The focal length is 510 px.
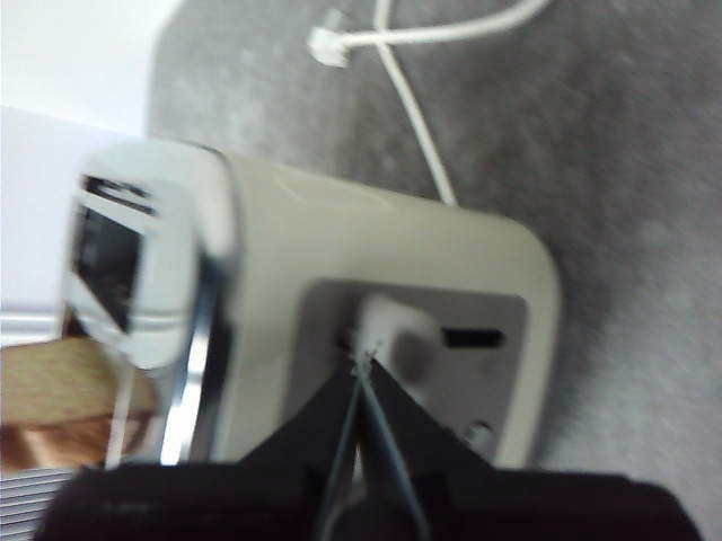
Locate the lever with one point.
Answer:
(389,327)

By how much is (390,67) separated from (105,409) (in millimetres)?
285

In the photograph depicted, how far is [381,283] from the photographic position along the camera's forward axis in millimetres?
158

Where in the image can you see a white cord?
[412,102]

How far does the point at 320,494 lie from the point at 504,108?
25.3 cm

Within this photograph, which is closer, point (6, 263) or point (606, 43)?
point (606, 43)

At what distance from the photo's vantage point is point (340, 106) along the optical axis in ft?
1.40

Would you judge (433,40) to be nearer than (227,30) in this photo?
Yes

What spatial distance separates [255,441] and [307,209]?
68mm

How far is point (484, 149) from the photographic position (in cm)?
28.8

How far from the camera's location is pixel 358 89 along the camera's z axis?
0.41 metres

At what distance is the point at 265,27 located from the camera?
0.55 m

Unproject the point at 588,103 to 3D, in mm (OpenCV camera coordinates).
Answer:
(104, -79, 243)

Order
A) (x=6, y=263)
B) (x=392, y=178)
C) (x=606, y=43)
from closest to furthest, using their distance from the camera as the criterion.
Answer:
(x=606, y=43), (x=392, y=178), (x=6, y=263)

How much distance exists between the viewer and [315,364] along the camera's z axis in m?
0.15

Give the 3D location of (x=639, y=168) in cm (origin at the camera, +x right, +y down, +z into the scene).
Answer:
(11.7, -4.4, 22.2)

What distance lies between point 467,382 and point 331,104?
0.32 meters

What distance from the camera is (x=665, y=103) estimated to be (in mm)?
216

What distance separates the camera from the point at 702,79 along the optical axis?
205mm
